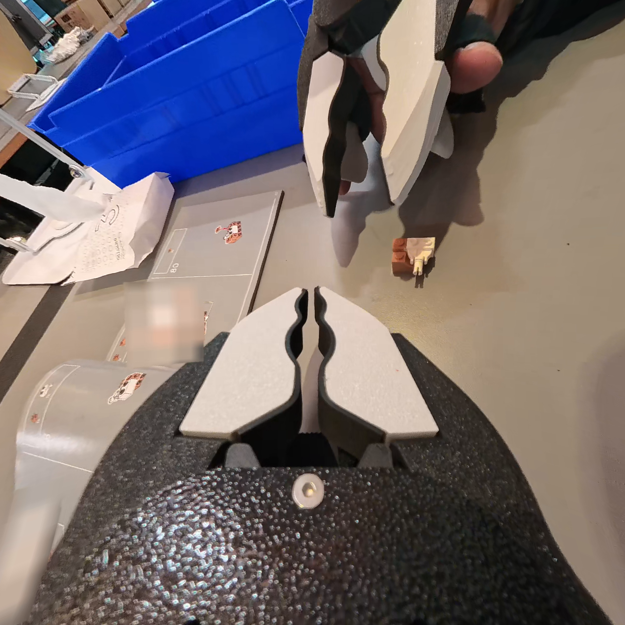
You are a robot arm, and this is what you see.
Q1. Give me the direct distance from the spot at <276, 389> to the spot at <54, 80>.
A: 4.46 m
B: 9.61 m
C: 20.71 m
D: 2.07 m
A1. D

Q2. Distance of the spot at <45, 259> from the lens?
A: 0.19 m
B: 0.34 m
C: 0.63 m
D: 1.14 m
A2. B

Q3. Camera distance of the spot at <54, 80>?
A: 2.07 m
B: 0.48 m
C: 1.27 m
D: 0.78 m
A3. C

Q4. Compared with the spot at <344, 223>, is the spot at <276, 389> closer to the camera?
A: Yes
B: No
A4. A

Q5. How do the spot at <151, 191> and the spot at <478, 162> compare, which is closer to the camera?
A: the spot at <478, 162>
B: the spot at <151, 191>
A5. A

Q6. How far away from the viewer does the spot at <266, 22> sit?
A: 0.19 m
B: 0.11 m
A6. A

